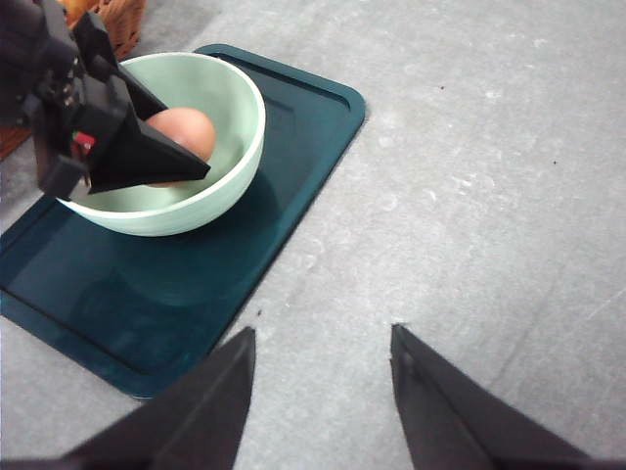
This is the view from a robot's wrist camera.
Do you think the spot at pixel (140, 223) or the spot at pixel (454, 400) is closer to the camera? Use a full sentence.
Weighing the spot at pixel (140, 223) against the spot at pixel (454, 400) for camera distance, the nearer is the spot at pixel (454, 400).

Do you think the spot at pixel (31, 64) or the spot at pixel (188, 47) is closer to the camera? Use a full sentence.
Weighing the spot at pixel (31, 64) against the spot at pixel (188, 47) for camera distance, the nearer is the spot at pixel (31, 64).

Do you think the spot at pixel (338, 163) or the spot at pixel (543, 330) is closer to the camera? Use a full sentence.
Weighing the spot at pixel (338, 163) against the spot at pixel (543, 330) for camera distance, the nearer is the spot at pixel (543, 330).

